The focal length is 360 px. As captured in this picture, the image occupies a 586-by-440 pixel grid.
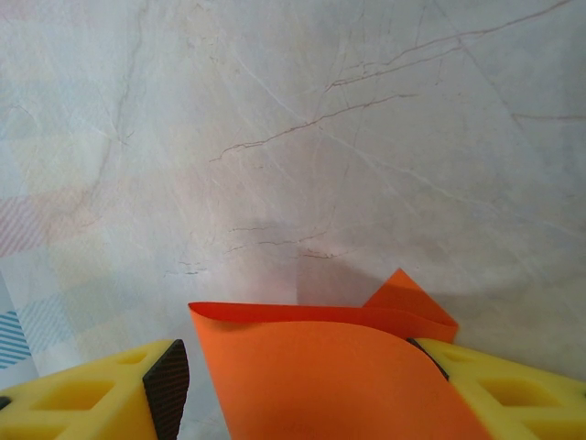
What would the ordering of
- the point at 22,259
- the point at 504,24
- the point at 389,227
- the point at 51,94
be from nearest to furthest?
1. the point at 504,24
2. the point at 389,227
3. the point at 51,94
4. the point at 22,259

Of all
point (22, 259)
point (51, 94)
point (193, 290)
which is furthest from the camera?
point (22, 259)

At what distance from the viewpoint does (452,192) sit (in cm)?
7.5

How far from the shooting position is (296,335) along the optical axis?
9.1 cm

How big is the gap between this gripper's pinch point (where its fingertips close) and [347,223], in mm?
37

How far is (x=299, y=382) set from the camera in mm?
98

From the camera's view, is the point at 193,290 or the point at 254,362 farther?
the point at 193,290

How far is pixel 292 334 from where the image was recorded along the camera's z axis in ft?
0.301

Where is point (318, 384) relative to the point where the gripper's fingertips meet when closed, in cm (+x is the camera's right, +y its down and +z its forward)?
(0.6, 0.8, 0.2)

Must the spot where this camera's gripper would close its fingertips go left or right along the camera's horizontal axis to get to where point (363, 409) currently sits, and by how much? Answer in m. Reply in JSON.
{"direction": "right", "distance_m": 0.017}

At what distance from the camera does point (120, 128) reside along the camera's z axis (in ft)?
0.528

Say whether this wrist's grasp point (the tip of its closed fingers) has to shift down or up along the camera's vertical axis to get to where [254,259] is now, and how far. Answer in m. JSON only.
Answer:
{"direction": "up", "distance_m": 0.022}

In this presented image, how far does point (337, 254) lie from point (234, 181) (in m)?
0.043

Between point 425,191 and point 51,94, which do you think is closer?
point 425,191

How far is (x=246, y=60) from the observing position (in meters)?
0.101

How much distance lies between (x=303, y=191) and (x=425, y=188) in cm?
3.4

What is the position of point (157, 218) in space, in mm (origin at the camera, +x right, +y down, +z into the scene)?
(-59, -1, 162)

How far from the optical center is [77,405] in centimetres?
7.1

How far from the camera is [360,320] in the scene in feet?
0.299

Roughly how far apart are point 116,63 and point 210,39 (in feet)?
0.203

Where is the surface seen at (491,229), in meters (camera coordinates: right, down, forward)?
(0.041, 0.002, 0.072)

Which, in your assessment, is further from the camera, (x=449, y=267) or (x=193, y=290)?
(x=193, y=290)

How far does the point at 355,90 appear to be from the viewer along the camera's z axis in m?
0.082

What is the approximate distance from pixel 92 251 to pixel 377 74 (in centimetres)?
21.6

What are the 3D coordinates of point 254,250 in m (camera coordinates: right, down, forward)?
(-0.012, 0.010, 0.123)

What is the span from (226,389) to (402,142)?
0.293ft

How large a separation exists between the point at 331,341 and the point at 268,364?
2.3 centimetres
